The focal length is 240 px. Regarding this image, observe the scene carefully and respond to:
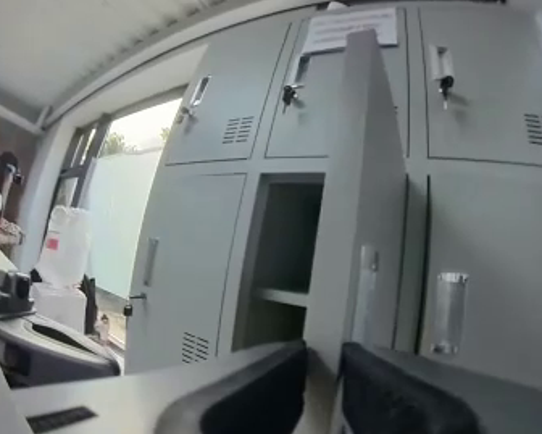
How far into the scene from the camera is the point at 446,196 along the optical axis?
29.6 centimetres

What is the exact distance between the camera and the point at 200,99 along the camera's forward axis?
1.998ft

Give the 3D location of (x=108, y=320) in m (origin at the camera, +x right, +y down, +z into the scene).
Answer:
(-1.319, 0.796, 1.763)

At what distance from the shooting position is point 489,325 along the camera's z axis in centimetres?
22.3

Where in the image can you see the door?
(357, 212)

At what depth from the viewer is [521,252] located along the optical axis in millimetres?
221

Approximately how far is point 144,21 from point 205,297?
2468 mm

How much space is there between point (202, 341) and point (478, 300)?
0.46m

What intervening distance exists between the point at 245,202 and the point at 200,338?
0.871 feet

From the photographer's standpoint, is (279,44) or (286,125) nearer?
(286,125)

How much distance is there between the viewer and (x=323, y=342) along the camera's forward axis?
0.10 m

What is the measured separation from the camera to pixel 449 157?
1.001 ft

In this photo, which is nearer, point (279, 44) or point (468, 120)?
point (468, 120)

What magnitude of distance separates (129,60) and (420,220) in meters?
2.66

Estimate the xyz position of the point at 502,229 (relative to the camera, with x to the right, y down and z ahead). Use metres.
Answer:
(0.318, 0.018, 0.243)

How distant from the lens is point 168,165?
593mm

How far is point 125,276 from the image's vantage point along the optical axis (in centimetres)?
179.2

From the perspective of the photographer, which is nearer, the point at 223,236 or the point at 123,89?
the point at 223,236
